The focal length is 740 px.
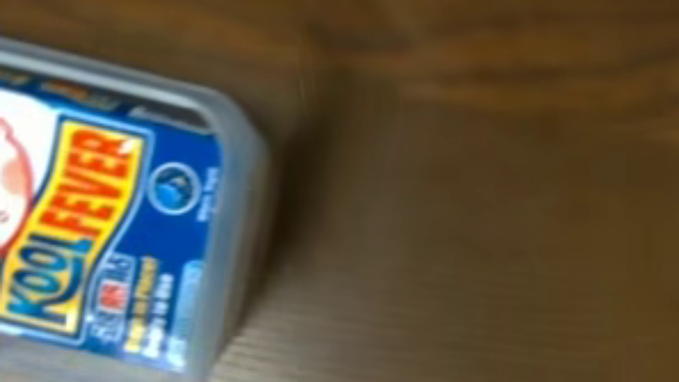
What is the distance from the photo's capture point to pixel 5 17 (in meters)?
0.359

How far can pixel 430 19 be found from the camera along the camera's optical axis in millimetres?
335

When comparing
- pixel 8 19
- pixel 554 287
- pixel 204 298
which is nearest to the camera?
pixel 204 298

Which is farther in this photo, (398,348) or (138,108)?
(398,348)

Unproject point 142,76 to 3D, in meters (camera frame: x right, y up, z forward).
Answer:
(-0.087, 0.051, 0.351)

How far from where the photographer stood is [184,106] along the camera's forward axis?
1.046 ft

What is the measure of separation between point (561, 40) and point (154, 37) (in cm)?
18.3

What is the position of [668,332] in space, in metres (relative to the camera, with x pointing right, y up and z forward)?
(0.155, -0.067, 0.331)

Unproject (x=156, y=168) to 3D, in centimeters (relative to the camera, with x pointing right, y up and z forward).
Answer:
(-7.2, 0.9, 31.3)

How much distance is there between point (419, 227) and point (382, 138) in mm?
44

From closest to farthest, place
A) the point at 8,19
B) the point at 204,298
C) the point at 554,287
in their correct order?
1. the point at 204,298
2. the point at 554,287
3. the point at 8,19

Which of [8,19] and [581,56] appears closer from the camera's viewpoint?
[581,56]

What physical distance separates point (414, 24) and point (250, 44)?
0.075m

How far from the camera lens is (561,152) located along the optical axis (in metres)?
0.332

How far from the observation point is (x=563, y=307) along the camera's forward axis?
336 millimetres

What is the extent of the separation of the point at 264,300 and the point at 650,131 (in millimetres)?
195

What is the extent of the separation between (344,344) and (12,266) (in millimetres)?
145

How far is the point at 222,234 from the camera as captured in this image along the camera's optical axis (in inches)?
12.31

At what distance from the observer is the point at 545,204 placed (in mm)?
334

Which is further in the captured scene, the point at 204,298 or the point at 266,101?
the point at 266,101

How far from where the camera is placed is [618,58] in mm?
326

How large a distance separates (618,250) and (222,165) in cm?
18.1

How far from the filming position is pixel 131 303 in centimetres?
32.0
